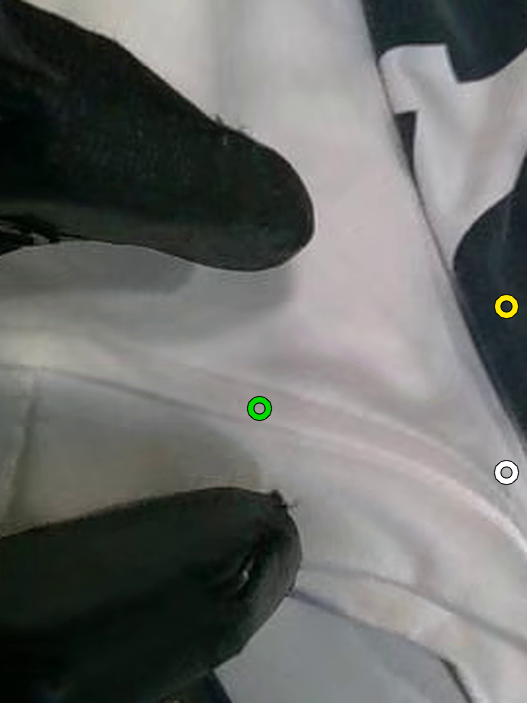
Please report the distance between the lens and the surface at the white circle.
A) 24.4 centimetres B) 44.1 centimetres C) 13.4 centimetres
C) 13.4 centimetres
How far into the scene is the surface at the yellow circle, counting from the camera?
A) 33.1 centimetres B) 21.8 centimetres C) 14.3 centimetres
C) 14.3 centimetres
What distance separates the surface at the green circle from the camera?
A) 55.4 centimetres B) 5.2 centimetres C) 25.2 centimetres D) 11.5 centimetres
D) 11.5 centimetres
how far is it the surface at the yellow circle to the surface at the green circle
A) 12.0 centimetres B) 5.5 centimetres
B) 5.5 centimetres
